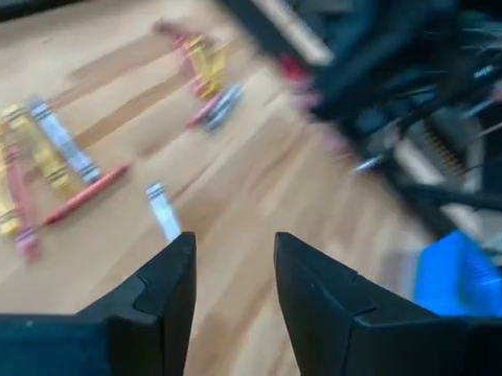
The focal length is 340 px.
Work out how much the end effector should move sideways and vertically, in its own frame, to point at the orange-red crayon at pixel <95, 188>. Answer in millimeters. Go 105 millimeters to the left and 40 millimeters down.
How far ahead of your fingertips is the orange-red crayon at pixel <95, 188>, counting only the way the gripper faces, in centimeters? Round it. 17 centimeters more.
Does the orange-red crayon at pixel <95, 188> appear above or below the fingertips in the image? The orange-red crayon at pixel <95, 188> appears above the fingertips in the image.
